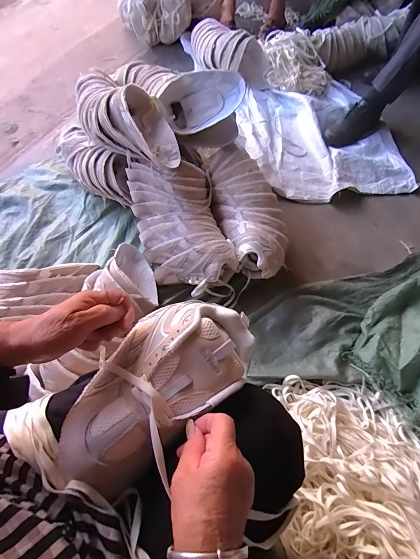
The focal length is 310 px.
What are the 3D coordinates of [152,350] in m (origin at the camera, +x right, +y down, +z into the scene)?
(-0.065, 0.079, 0.344)

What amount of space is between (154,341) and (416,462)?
64.0cm

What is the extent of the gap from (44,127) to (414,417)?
1.62 m

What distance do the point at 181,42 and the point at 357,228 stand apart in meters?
1.30

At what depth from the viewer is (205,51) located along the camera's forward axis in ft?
4.32

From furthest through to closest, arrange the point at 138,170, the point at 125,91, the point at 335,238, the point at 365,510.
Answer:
the point at 335,238 → the point at 138,170 → the point at 125,91 → the point at 365,510

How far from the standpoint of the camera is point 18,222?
97.5 cm

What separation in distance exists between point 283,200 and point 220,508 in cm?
92.3

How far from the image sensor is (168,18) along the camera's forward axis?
1446 mm

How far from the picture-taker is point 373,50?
54.64 inches

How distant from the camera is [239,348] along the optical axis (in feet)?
1.28

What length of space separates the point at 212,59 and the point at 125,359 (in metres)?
1.39

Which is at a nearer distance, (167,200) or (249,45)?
(167,200)

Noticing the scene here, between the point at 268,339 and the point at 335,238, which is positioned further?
the point at 335,238

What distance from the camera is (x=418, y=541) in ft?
1.68

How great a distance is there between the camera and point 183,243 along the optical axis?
2.659ft

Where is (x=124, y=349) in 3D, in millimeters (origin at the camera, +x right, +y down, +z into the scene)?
(-106, 85, 376)

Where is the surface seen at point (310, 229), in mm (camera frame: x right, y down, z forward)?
(318, -163, 981)

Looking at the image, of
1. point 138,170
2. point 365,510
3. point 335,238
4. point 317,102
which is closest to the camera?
point 365,510

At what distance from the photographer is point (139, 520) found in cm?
32.7

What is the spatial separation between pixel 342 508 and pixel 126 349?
51.4cm

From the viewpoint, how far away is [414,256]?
0.93m
